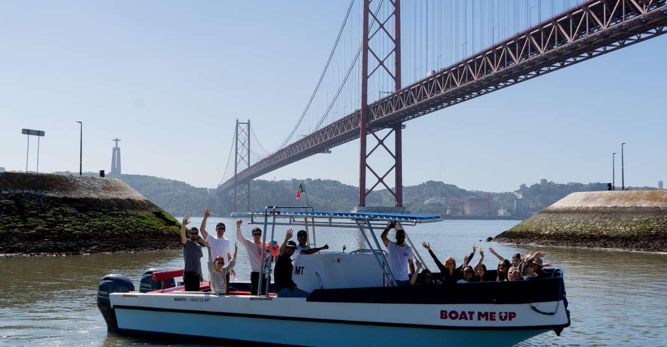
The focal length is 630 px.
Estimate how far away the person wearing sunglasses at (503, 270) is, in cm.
868.8
